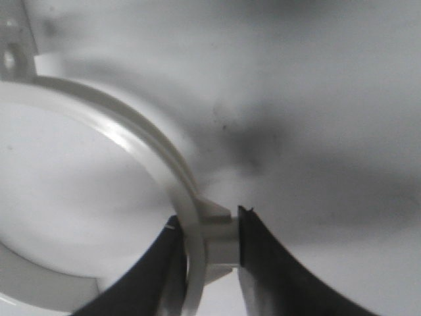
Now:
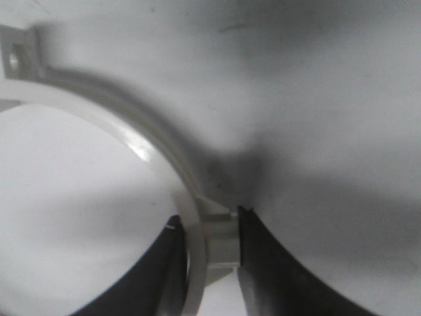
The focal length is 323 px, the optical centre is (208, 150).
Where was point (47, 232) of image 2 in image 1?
[63, 176]
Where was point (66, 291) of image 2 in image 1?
[83, 232]
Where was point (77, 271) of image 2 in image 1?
[92, 213]
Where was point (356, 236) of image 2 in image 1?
[359, 173]
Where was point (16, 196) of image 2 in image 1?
[32, 141]
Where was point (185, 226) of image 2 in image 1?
on the gripper
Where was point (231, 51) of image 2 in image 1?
out of view
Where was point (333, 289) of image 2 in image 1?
on the gripper
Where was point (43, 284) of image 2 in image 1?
[61, 226]
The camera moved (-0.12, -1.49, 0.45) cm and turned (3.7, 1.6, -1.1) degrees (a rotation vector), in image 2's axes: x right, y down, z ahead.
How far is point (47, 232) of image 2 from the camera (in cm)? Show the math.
In image 1: (63, 176)
Lens distortion: small
Corrected for the turn = (63, 176) rotated by (-3.7, -1.6, 1.1) degrees = (50, 195)
Shift in y = 195 - 232 = -37 px
Pixels from centre = 195 - 150 = 45 px
Depth = (focal length × move down - pixels from centre × move ahead) / shift = (323 × (-1.49) - 45 × 0.45) / (-37) = (-481.27 - 20.25) / (-37) = -501.52 / (-37) = 13.6 cm
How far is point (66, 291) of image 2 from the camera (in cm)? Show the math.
In image 1: (83, 232)
Lens distortion: small
Corrected for the turn = (83, 232) rotated by (-3.7, -1.6, 1.1) degrees = (68, 253)
Shift in y = 253 - 291 = -38 px
Pixels from centre = 253 - 150 = 103 px
Depth = (focal length × move down - pixels from centre × move ahead) / shift = (323 × (-1.49) - 103 × 0.45) / (-38) = (-481.27 - 46.35) / (-38) = -527.62 / (-38) = 13.9 cm
